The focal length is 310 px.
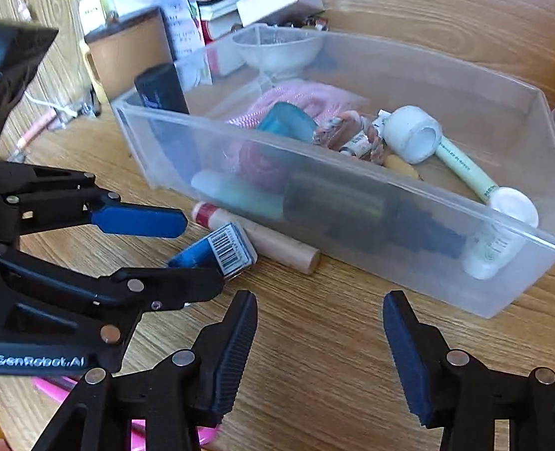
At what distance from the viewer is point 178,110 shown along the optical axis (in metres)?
0.17

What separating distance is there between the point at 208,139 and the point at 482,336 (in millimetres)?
173

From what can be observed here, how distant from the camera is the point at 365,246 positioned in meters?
0.15

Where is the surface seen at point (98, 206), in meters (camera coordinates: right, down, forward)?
(-0.099, -0.010, 0.149)

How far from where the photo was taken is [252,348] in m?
0.14

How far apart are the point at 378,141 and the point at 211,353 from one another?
0.547 ft

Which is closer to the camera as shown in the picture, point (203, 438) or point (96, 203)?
point (203, 438)

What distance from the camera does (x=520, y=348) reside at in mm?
117

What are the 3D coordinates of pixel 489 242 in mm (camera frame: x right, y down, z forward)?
(80, 7, 97)

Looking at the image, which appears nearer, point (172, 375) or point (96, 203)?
point (172, 375)

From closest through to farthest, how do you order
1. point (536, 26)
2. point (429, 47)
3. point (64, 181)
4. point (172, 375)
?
point (172, 375), point (64, 181), point (536, 26), point (429, 47)

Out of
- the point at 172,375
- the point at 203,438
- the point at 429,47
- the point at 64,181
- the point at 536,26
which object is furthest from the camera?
the point at 429,47

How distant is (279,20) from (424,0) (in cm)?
16.0

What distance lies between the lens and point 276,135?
124 mm

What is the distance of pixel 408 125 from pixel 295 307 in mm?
136

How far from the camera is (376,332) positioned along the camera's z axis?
0.461 ft

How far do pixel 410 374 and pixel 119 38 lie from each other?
0.34 meters

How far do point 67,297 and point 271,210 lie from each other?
0.367ft

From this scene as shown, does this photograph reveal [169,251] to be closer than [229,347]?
No

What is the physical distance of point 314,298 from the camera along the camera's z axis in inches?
6.21

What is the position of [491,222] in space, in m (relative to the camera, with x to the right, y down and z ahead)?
(0.073, -0.001, 0.088)

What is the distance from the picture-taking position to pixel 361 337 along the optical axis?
141 millimetres

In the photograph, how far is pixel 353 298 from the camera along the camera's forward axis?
0.15 metres
